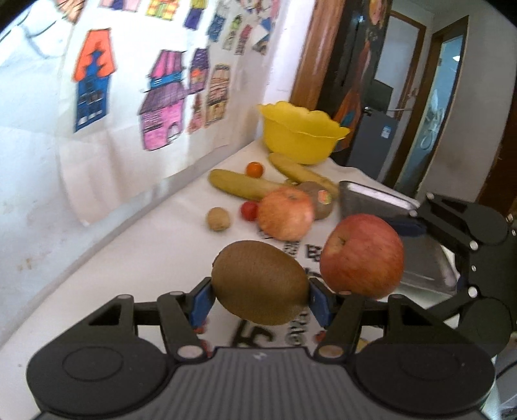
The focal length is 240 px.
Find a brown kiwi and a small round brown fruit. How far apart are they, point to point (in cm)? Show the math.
Brown kiwi: at (260, 278), depth ≈ 12.5 cm
Small round brown fruit: at (219, 219), depth ≈ 25.3 cm
Difference across the image ≈ 5.6 cm
Depth difference = 25.3 - 12.5 = 12.8 cm
Distance = √(difference across the image² + depth difference²) = √(5.6² + 12.8²) = 14.0 cm
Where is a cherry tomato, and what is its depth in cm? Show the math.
Pixel: (249, 210)
Edges: (247, 221), (249, 201)
Apparent size = √((249 - 247)² + (221 - 201)²) = 20 px
Real size ≈ 2.4 cm
Depth = focal length · real size / apparent size = 240 · 2.4 / 20 = 28.8 cm
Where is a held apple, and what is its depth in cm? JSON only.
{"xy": [364, 255], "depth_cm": 14.9}
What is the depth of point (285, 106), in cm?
56.7
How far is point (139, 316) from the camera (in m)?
0.087
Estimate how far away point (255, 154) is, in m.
0.498
